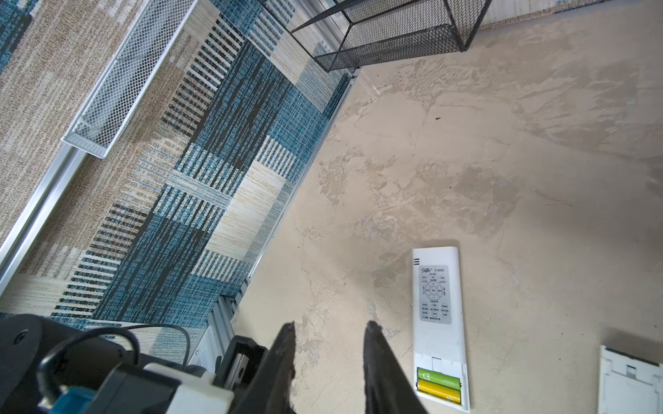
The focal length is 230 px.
* **the point at (256, 39) range from camera (centimeters):** 53.5
* **distance camera to the point at (233, 189) (centimeters):** 59.8
* **the point at (170, 382) ↔ the point at (157, 304) distance (centimeters):** 62.7
* **the point at (486, 152) depth (centimeters):** 31.3
* **camera-to-point at (157, 304) distance (centimeters):** 57.2
* **the point at (146, 183) to the point at (233, 189) straight line (centimeters):** 17.6
* **distance camera to the point at (146, 183) (centimeters):** 49.5
* **the point at (170, 382) z distance from camera (centimeters):** 8.7
